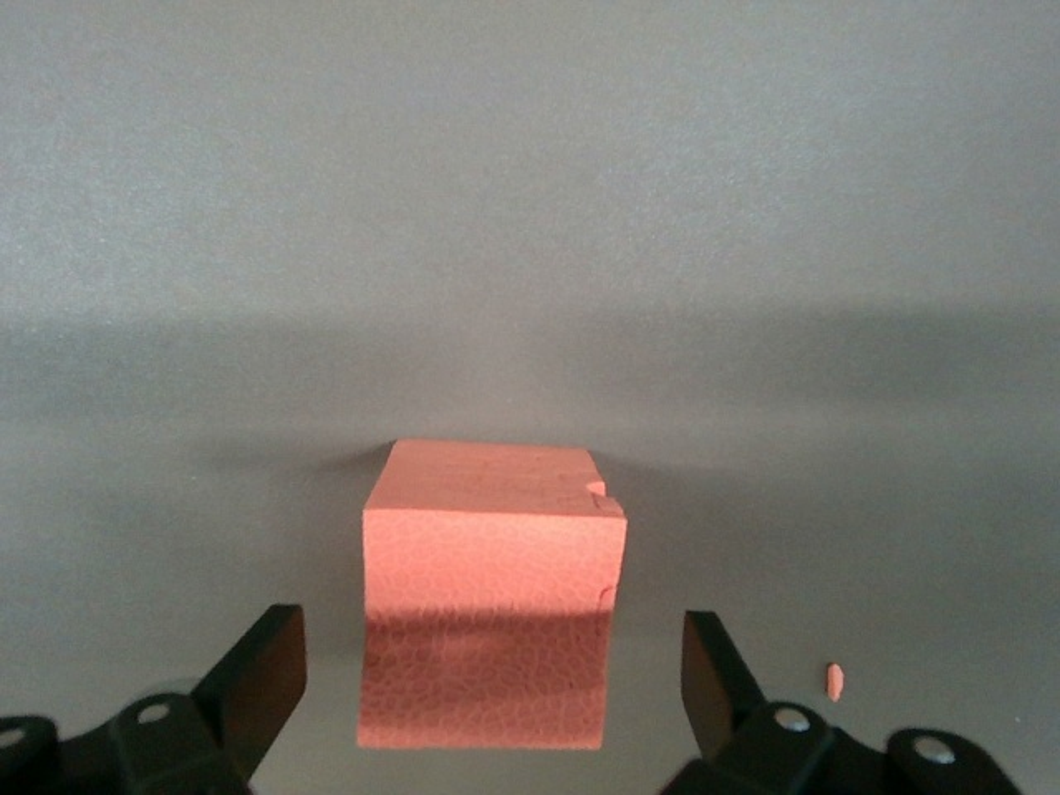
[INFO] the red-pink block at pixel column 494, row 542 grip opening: 0.053m
